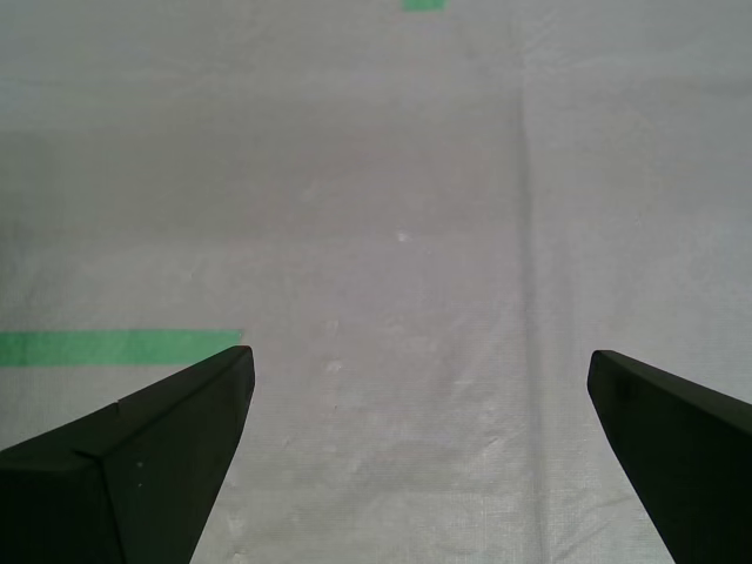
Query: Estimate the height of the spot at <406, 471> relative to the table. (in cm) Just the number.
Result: 0.0
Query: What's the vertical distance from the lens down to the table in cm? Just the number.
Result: 25.4
